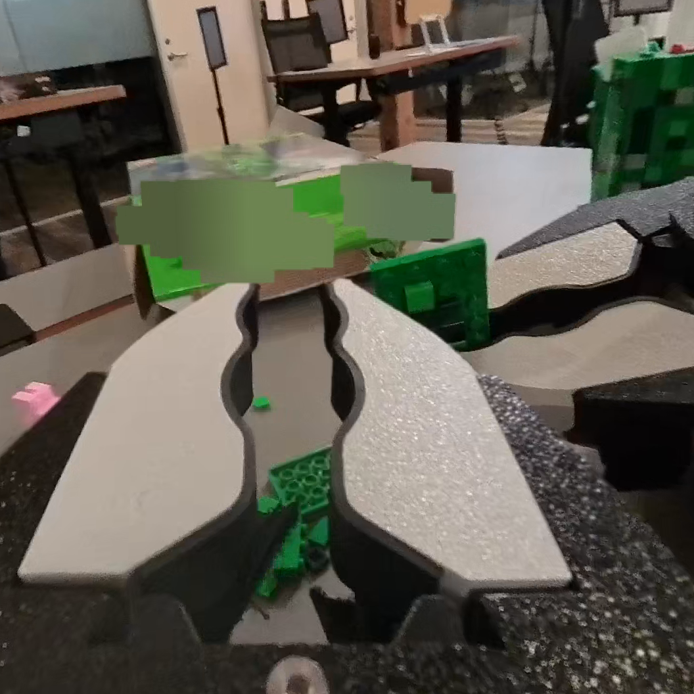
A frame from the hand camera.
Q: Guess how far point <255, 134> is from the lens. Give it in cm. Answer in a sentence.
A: Relative to the camera, point <255, 134> sits at a depth of 436.3 cm.
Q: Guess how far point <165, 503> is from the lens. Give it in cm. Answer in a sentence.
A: Relative to the camera, point <165, 503> sits at a depth of 7.0 cm.
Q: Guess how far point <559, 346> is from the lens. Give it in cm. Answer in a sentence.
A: Relative to the camera, point <559, 346> sits at a depth of 15.8 cm.
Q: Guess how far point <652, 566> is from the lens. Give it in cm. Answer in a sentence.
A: Relative to the camera, point <652, 566> sits at a depth of 7.1 cm.
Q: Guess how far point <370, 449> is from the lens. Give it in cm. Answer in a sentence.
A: Relative to the camera, point <370, 449> sits at a depth of 8.1 cm.
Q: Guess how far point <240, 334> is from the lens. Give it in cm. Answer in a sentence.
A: Relative to the camera, point <240, 334> sits at a depth of 10.2 cm.
